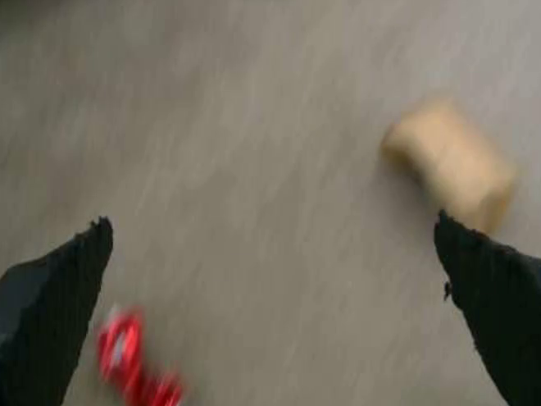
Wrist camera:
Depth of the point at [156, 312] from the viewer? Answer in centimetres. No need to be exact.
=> 39 centimetres
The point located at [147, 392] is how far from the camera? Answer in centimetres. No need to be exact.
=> 32 centimetres
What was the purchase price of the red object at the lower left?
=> Cannot be determined from the photo
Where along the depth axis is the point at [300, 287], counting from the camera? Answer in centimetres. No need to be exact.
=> 42 centimetres
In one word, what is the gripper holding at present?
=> Nothing
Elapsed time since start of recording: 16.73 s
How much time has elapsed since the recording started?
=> The elapsed time since the start of the recording is 16.73 s.
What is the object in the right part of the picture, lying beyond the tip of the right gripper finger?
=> A tan, block-shaped object
